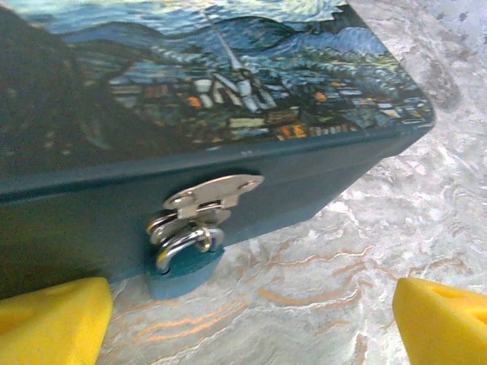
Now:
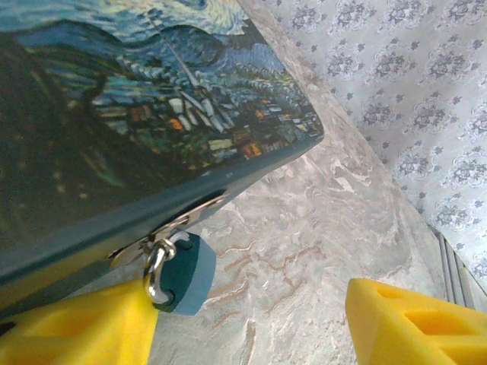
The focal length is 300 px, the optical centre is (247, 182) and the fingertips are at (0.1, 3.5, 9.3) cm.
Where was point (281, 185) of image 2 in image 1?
[408, 185]
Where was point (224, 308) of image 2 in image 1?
[329, 315]
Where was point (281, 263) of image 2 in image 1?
[405, 274]
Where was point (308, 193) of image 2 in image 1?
[447, 193]
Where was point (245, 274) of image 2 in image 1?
[357, 281]
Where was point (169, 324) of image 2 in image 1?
[269, 322]
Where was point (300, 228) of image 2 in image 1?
[433, 235]
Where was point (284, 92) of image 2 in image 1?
[375, 75]
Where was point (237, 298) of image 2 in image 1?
[345, 307]
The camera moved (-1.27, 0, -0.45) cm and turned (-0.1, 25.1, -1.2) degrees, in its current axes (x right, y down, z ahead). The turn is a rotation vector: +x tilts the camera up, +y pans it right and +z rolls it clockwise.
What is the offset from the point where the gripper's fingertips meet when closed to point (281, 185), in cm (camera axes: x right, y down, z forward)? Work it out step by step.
In image 1: (408, 185)
Lens distortion: small, but the point shifts too little to triangulate reliably
Depth by eye: about 23.1 cm
Right of the camera = (x - centre x) * depth / focal length = (281 - 247) * 23.1 / 300 = 2.6 cm
Down from the camera = (y - centre y) * depth / focal length = (185 - 182) * 23.1 / 300 = 0.2 cm
Offset = (right, down, depth) - fingertips = (2.6, 0.2, 23.1) - (0.1, 3.5, 9.3) = (2.5, -3.3, 13.8) cm
Between the fingers? no
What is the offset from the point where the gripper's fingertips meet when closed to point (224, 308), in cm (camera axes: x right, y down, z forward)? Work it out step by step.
In image 1: (329, 315)
Lens distortion: small
Without the rotation = (329, 315) rotated by (0.1, -25.1, 1.2) degrees = (192, 312)
Shift in x = 192 - 224 = -32 px
Pixels from centre = 192 - 247 = -55 px
Depth = (focal length * move right - pixels from centre * move ahead) / shift = (300 * (-1.27) - (-55) * (-0.45)) / (-32) = (-381 - 24.75) / (-32) = -405.75 / (-32) = 12.7 cm
Right of the camera = (x - centre x) * depth / focal length = (224 - 247) * 12.7 / 300 = -1.0 cm
Down from the camera = (y - centre y) * depth / focal length = (308 - 182) * 12.7 / 300 = 5.3 cm
Offset = (right, down, depth) - fingertips = (-1.0, 5.3, 12.7) - (0.1, 3.5, 9.3) = (-1.1, 1.8, 3.4) cm
Between the fingers? no
